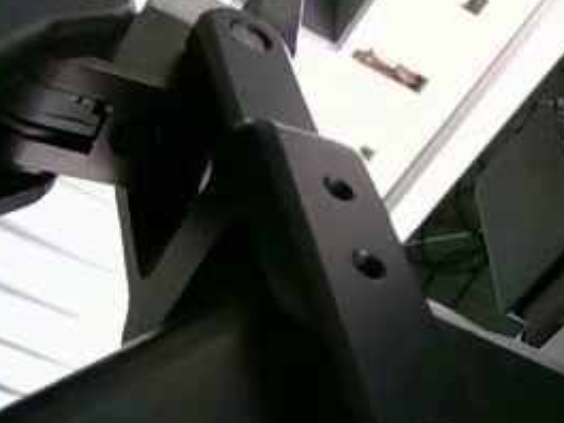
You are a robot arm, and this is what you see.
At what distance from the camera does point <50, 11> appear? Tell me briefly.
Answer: 0.099m from the camera.
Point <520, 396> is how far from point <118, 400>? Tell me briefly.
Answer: Best guess: 0.045m.
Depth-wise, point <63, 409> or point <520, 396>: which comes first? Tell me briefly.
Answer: Going with point <63, 409>.
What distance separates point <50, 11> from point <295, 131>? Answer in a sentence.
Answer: That's roughly 0.031m.
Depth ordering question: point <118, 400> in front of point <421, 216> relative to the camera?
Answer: yes
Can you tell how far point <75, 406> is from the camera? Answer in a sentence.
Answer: That's 0.068m.
